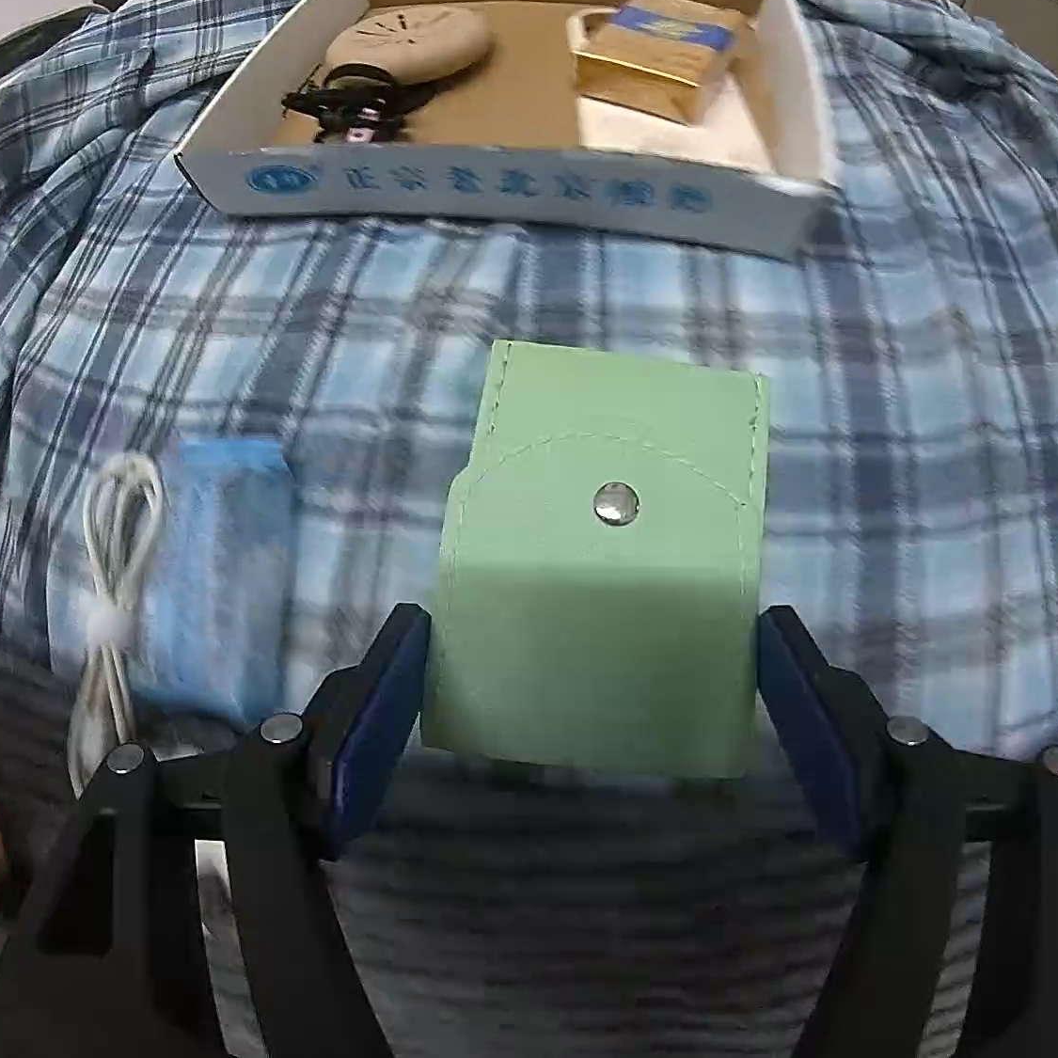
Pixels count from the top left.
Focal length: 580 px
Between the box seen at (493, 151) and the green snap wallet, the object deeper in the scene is the box.
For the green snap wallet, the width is 6.8cm.
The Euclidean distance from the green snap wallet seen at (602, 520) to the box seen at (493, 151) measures 11.7cm.
